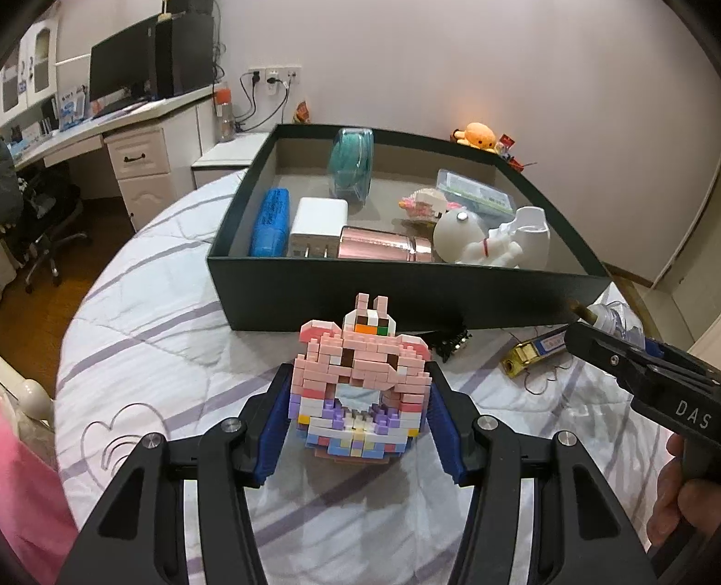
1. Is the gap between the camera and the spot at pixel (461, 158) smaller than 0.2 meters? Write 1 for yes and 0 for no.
0
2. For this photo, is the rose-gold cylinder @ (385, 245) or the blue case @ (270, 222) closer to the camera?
the rose-gold cylinder
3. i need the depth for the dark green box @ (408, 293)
0.143 meters
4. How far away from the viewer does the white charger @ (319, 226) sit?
0.191 meters
